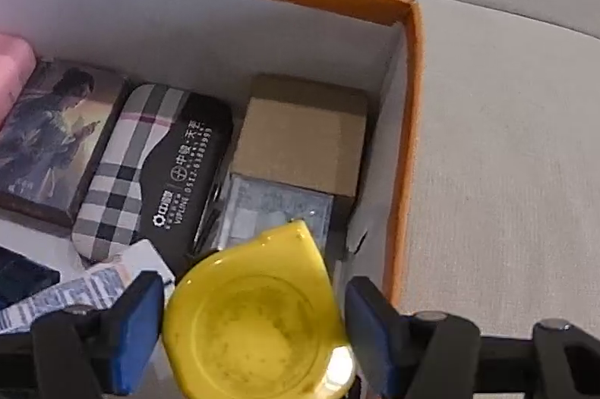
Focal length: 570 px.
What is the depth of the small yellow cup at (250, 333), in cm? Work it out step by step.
Real size ≈ 4.0 cm
Opposite edges: (169, 361), (337, 305)
Apparent size = sqrt((337 - 169)^2 + (361 - 305)^2) = 177 px
Depth = focal length * real size / apparent size = 570 * 4.0 / 177 = 12.9 cm
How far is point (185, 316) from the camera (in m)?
0.12
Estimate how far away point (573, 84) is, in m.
0.42
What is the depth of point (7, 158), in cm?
29.3
